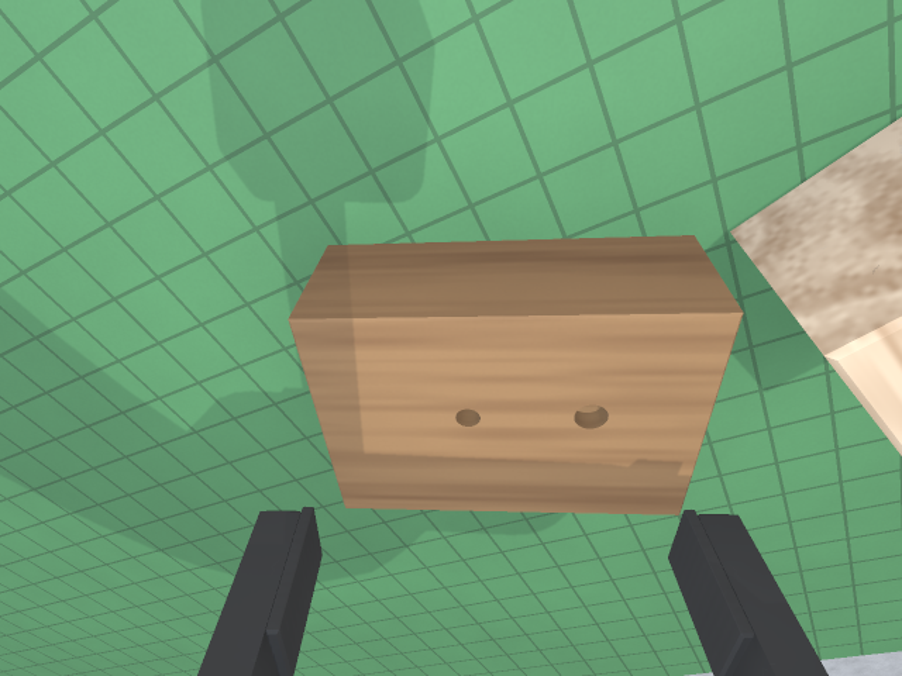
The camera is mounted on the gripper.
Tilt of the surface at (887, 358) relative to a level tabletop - 0°
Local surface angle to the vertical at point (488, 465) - 90°
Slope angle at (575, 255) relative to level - 90°
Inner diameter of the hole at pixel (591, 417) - 7 mm
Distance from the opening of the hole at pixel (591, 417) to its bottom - 5 mm
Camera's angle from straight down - 38°
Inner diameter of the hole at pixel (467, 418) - 6 mm
